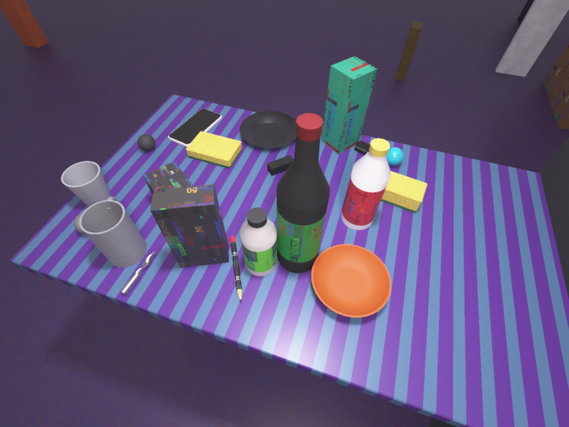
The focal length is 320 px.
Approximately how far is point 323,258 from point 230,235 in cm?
18.6

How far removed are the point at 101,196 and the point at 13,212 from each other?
45.37 inches

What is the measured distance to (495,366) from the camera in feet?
1.59

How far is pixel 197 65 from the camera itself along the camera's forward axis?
2.23 meters

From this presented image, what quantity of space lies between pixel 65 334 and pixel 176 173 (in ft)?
2.92

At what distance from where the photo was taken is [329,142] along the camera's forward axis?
773 mm

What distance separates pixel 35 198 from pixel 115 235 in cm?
131.8

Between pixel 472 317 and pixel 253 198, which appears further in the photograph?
pixel 253 198

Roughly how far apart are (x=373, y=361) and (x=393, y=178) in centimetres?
36.4

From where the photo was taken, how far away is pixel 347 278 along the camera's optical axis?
22.24 inches

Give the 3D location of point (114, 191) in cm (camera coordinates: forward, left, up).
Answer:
(68.8, 37.0, 4.9)

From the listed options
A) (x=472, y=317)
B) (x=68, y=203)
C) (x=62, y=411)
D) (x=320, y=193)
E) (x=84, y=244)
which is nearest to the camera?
(x=320, y=193)

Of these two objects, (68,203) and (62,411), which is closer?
(68,203)

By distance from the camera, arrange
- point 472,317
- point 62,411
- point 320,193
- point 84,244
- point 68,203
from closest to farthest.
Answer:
point 320,193 → point 472,317 → point 84,244 → point 68,203 → point 62,411

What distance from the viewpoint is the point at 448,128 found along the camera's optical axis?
1835 millimetres

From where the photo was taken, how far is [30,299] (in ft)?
3.87

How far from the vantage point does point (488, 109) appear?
1.96 m

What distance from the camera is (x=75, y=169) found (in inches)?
24.84

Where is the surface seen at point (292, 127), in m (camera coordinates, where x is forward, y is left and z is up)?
(0.811, -0.021, 0.221)

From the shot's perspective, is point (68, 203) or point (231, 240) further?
point (68, 203)

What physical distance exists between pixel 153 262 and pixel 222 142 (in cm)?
32.1

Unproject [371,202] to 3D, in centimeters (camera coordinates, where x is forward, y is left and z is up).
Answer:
(56.6, -15.6, 2.0)

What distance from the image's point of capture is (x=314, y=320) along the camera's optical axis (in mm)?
523
